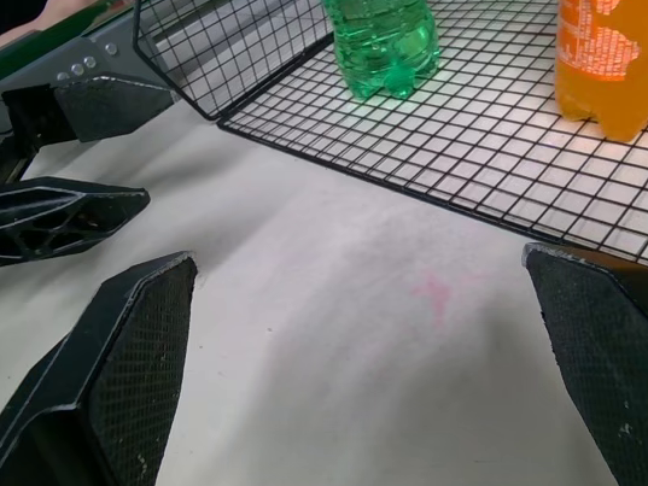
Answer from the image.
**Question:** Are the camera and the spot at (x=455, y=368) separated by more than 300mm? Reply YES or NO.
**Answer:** NO

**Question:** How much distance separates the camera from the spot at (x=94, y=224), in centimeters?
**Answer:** 14.7cm

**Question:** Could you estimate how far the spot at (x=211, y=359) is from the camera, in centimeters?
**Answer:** 18.5cm

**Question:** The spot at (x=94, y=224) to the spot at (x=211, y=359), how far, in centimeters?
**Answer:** 7.0cm

